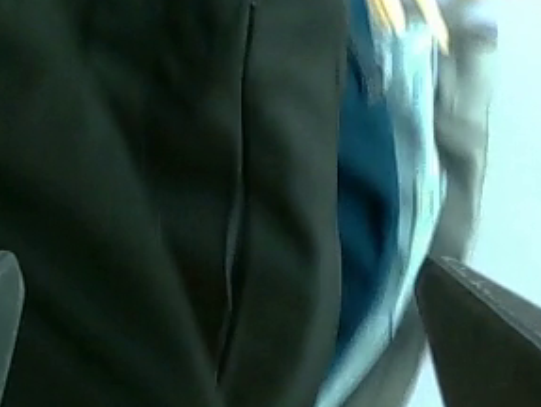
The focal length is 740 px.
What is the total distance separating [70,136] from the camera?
0.769 feet

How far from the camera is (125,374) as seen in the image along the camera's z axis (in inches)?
10.02

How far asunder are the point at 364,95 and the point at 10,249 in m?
0.227

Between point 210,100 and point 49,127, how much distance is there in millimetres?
98

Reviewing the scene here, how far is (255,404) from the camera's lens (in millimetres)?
398

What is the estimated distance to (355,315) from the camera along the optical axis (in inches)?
18.35

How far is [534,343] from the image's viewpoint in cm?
10.0

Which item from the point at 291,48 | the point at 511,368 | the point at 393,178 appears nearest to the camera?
the point at 511,368

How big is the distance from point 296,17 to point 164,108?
0.071 m

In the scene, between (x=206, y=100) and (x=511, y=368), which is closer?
(x=511, y=368)

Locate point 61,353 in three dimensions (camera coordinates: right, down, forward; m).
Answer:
(-0.074, 0.053, 0.257)

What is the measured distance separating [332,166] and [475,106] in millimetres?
205

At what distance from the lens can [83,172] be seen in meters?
0.236

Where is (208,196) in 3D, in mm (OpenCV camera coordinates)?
(-30, -3, 347)

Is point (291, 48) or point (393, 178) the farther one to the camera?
point (393, 178)

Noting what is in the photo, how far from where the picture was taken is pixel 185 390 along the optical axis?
0.834ft

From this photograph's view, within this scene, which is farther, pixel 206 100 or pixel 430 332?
pixel 206 100

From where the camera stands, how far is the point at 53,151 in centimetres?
23.3

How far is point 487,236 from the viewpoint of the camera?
83.5cm

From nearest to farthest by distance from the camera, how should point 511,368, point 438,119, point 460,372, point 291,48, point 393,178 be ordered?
point 511,368 → point 460,372 → point 291,48 → point 393,178 → point 438,119

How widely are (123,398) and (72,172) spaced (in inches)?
3.28

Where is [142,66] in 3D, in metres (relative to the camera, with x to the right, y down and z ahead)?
(-0.056, -0.060, 0.316)

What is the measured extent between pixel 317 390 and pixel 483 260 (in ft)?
1.627
